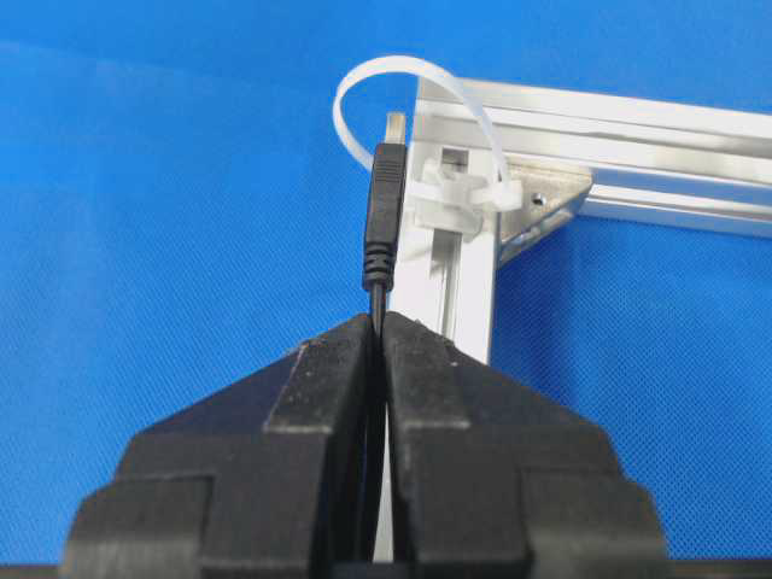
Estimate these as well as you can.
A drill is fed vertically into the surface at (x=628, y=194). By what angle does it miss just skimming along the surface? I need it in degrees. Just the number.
1
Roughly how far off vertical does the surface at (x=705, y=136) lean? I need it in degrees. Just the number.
76
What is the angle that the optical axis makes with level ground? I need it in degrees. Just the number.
63
